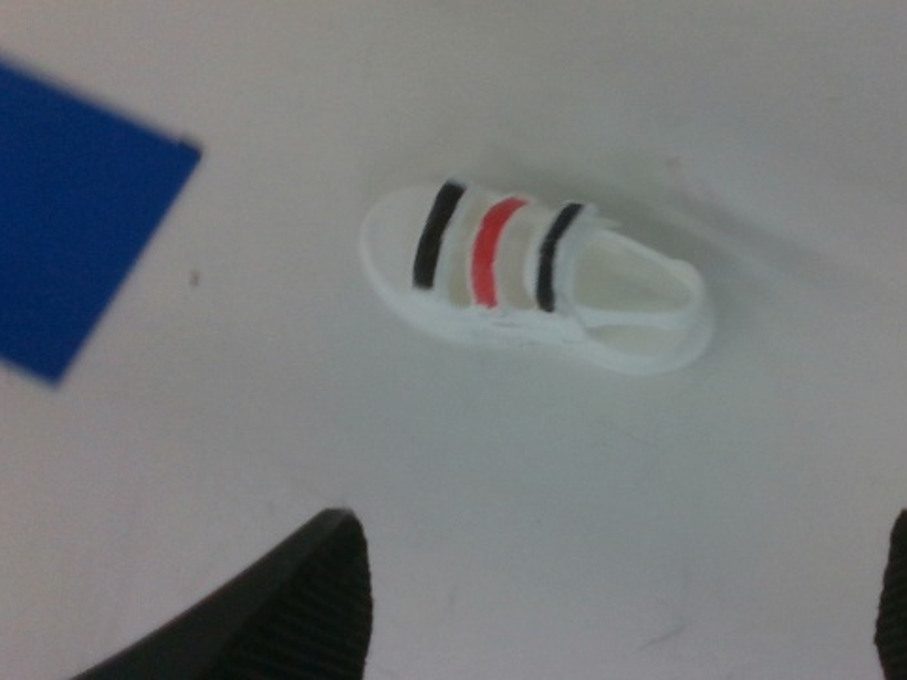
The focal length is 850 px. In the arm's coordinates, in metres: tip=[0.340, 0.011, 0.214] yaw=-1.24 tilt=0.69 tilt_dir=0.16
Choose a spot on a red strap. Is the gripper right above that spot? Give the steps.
Red strap: at (488, 252)
Where the gripper would land: (527, 609)
Error right in the image ≈ -0.020 m
Error up in the image ≈ 0.109 m
Image right, in the arm's axes = (cos(yaw), sin(yaw)) = (cos(-1.24), sin(-1.24)) = (0.325, -0.946)
Image up, in the arm's axes = (-sin(yaw), cos(yaw)) = (0.946, 0.325)
Move = error right × image right + error up × image up = -0.020 × (0.325, -0.946) + 0.109 × (0.946, 0.325) = (0.097, 0.054) m
Goal = tip + move = (0.340, 0.011) + (0.097, 0.054) = (0.437, 0.065) m
Length of the move = √(0.097² + 0.054²) = 0.111 m
Lined up (within 0.02 m)? 0.111 ≥ 0.02, so no
